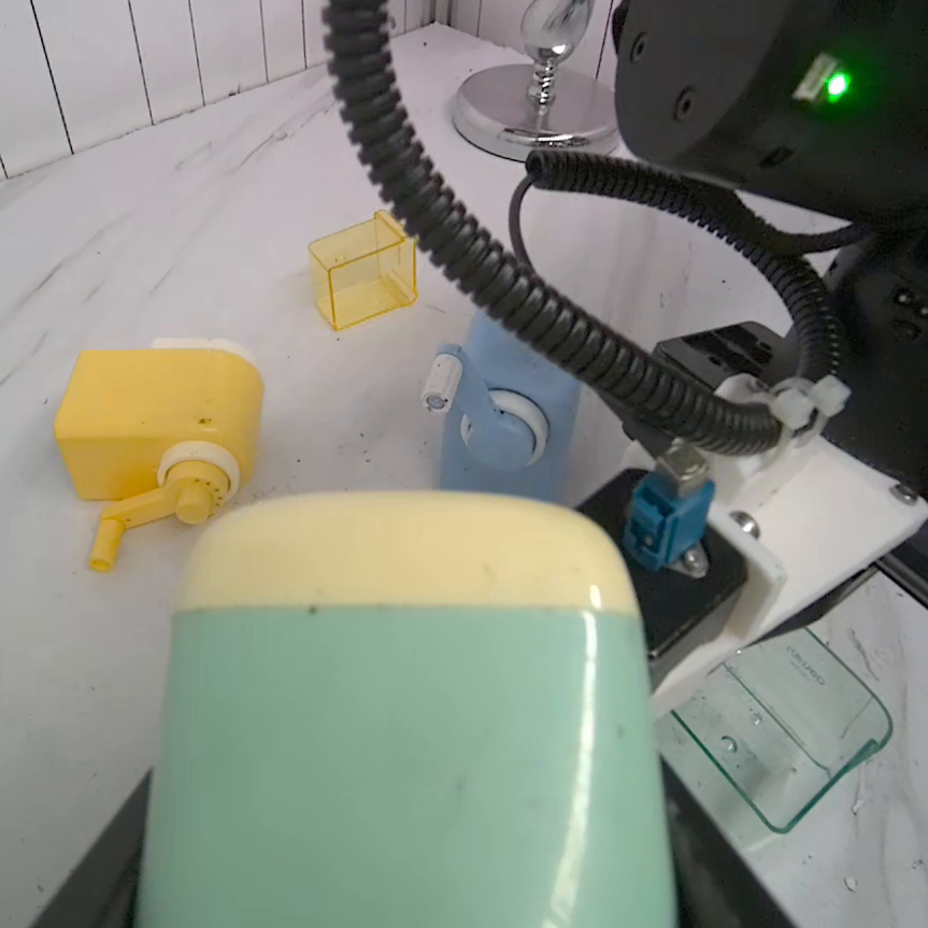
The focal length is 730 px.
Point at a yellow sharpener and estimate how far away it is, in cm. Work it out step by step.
Location: (160, 412)
Opposite edges: (68, 469), (259, 417)
Span in pixels = √((259 - 68)² + (469 - 417)²) = 198 px
Physical span ≈ 8.5 cm
Depth = focal length · physical span / span in pixels = 730 · 8.5 / 198 = 31.3 cm
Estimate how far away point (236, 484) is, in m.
0.321
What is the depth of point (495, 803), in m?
0.064
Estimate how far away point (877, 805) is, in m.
0.256
